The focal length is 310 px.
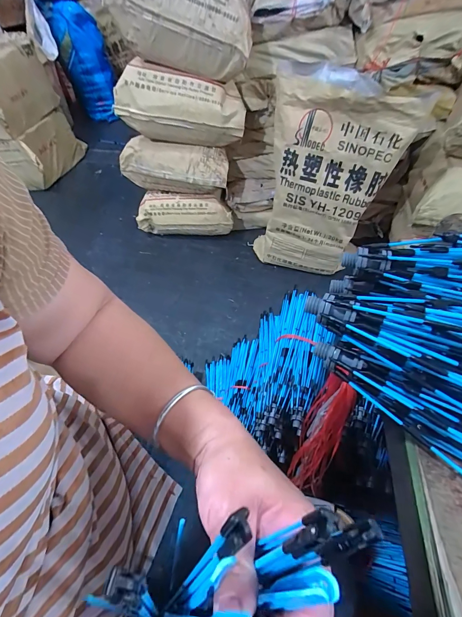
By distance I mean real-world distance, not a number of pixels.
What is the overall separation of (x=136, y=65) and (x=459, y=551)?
5.701 feet

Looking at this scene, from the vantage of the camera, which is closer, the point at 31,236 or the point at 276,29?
the point at 31,236

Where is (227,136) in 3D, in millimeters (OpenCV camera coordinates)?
(-17, -752, 1375)

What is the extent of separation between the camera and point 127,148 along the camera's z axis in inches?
59.87

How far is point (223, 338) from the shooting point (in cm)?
127.8

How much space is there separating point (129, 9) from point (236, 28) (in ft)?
1.336

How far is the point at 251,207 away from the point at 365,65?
2.548 feet

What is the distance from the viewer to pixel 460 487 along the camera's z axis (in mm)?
205

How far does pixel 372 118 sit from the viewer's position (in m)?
0.978

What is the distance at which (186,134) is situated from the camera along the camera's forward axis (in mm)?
1386

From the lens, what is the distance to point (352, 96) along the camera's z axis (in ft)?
3.162

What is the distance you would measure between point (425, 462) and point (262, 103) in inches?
61.51

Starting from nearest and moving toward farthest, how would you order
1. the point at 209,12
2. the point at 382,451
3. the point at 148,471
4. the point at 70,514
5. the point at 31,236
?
the point at 31,236
the point at 70,514
the point at 148,471
the point at 382,451
the point at 209,12

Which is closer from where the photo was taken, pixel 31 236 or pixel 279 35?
pixel 31 236

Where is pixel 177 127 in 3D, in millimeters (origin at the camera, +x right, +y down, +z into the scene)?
(-230, -784, 1361)

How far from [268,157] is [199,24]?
1.933 ft

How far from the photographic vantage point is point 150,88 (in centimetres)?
131.7

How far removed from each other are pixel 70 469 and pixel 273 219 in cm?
129.2

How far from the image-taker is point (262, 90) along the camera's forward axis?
1.347 meters

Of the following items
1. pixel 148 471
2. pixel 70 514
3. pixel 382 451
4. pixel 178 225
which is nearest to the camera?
pixel 70 514

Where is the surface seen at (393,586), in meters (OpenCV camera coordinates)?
(0.357, 0.611, 0.691)

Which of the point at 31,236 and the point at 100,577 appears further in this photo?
the point at 100,577

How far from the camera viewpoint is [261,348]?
839 mm
